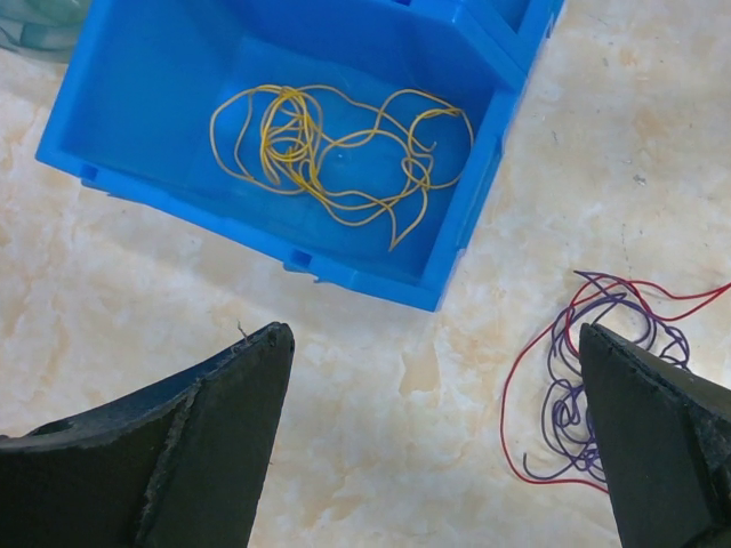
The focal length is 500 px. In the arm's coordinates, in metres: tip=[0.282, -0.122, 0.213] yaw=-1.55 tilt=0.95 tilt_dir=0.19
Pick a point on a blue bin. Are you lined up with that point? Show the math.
Blue bin: pixel (168, 54)
Going straight down, the gripper lands at: (499, 319)
Offset right in the picture ≈ -0.206 m
Offset up in the picture ≈ 0.172 m
Picture right, in the arm's axes = (cos(yaw), sin(yaw)) = (cos(-1.55), sin(-1.55)) = (0.021, -1.000)
Picture up, in the arm's axes = (-sin(yaw), cos(yaw)) = (1.000, 0.021)
Move = offset right * picture right + offset up * picture up = -0.206 * (0.021, -1.000) + 0.172 * (1.000, 0.021) = (0.168, 0.210) m
New position = tip + move = (0.282, -0.122) + (0.168, 0.210) = (0.450, 0.088) m
Length of the move = sqrt(0.168^2 + 0.210^2) = 0.269 m
Lined up (within 0.02 m)? 0.269 >= 0.02, so no
